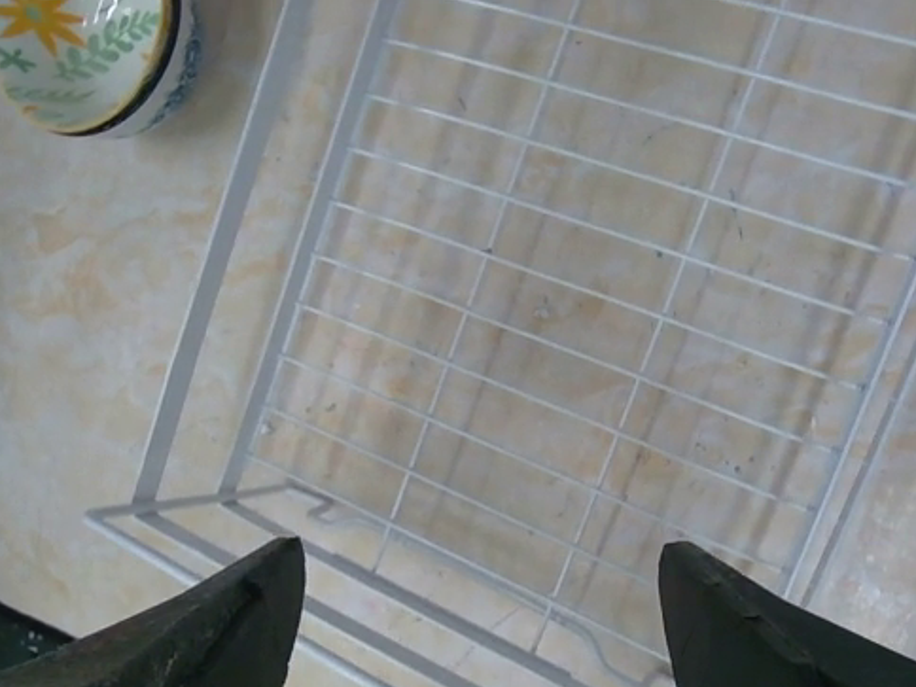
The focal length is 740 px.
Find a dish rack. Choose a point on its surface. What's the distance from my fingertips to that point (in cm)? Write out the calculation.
Where the fingertips would meet: at (480, 546), depth: about 14.9 cm
Dish rack: at (627, 231), depth: about 36.1 cm
Ahead = object depth - fingertip depth = 36.1 - 14.9 = 21.2 cm
Right of the fingertips: about 6.6 cm
Down from the fingertips: about -12.4 cm
Total distance = sqrt(ahead^2 + right^2 + down^2) = sqrt(21.2^2 + 6.6^2 + (-12.4)^2) = 25.4 cm
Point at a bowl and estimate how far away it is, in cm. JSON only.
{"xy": [93, 59], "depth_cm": 43.1}
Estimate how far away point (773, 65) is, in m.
0.341
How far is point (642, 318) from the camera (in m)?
0.360
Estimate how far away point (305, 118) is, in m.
0.413
